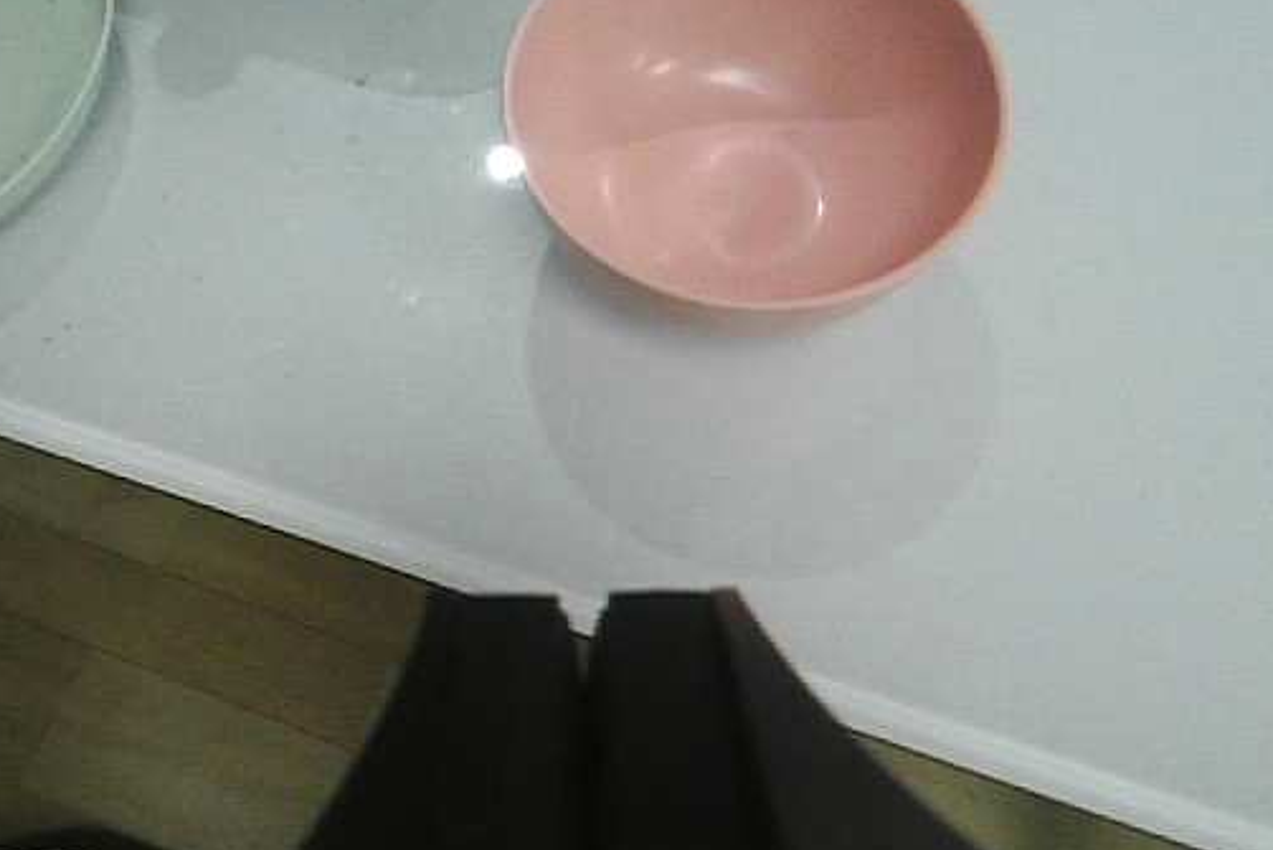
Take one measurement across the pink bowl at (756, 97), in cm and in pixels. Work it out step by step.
True size ≈ 13.6 cm
Opposite edges: (505, 105), (1000, 105)
Size in pixels = 1000 − 505 = 495 px
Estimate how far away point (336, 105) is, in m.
0.407
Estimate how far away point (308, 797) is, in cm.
105.1
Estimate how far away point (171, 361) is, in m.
0.366
